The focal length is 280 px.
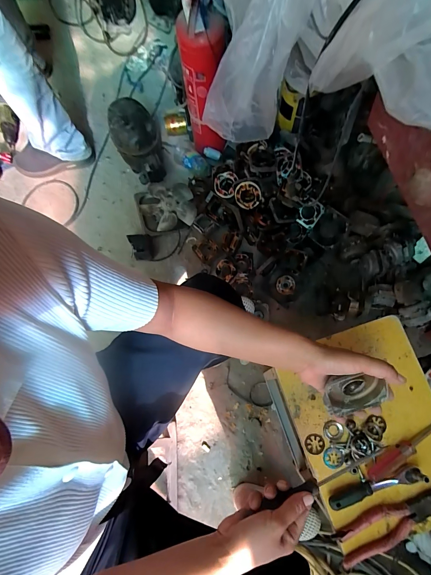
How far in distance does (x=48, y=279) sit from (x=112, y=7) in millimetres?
1463

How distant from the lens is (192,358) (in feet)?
1.505

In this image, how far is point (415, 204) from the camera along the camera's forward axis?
404 mm

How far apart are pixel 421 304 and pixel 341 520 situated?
0.674 metres

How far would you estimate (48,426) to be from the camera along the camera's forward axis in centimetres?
23.8

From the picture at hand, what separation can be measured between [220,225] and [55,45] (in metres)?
0.986

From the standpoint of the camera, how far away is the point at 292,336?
1.211 feet

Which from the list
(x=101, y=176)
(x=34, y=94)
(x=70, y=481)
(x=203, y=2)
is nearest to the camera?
(x=70, y=481)

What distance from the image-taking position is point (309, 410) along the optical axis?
1.424ft

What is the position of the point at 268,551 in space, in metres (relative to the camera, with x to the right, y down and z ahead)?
(0.060, 0.299, 0.266)

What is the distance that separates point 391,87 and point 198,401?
2.670 ft

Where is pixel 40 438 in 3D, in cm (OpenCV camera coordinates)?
(-14.7, 13.0, 22.8)

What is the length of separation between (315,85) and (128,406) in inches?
23.78

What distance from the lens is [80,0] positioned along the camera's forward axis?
1366 millimetres

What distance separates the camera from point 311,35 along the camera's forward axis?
49.4cm

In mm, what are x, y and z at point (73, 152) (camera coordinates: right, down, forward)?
(-474, -429, 1093)

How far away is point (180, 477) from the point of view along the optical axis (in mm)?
771

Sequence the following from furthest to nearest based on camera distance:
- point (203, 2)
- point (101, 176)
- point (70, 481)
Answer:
1. point (101, 176)
2. point (203, 2)
3. point (70, 481)

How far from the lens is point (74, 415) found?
0.862ft

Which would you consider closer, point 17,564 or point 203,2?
point 17,564

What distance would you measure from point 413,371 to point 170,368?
1.347 feet

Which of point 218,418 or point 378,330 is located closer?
point 378,330
